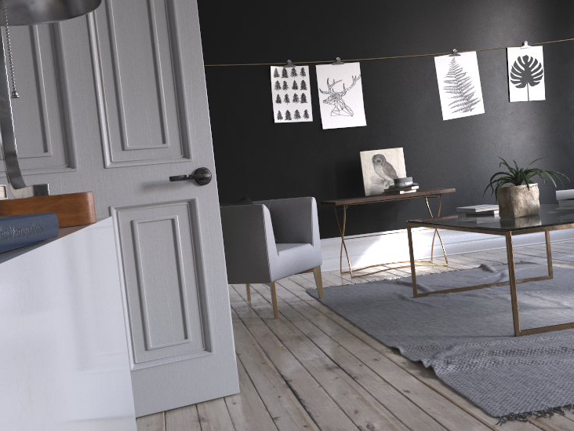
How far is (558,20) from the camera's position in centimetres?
748

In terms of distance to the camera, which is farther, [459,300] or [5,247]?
[459,300]

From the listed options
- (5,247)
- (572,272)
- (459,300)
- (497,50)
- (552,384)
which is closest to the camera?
(5,247)

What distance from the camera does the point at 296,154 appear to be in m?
6.97

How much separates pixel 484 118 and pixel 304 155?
1.98 metres

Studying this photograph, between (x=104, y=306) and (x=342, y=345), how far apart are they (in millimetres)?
2797

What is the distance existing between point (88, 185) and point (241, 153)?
4.08 m

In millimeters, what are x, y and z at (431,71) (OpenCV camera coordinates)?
(1495, -1483, 7222)

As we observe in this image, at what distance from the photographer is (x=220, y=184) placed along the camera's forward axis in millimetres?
6837

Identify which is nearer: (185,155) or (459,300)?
(185,155)

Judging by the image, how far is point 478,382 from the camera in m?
2.92

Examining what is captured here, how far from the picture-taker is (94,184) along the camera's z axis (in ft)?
9.34

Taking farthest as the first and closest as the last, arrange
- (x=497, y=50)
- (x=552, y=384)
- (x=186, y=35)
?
(x=497, y=50), (x=186, y=35), (x=552, y=384)

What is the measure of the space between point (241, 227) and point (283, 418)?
2217 millimetres

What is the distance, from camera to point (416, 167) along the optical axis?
7.21 meters

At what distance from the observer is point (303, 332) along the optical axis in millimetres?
4275

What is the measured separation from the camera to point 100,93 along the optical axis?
2.87 metres

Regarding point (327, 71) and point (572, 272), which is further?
point (327, 71)

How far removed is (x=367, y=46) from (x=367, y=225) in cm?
182

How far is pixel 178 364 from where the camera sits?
3.00 meters

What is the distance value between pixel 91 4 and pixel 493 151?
6.56m

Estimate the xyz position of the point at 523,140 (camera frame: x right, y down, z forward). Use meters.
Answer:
(2.51, -0.79, 7.44)

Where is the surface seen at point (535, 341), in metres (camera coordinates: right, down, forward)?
(1.23, 0.63, 3.48)
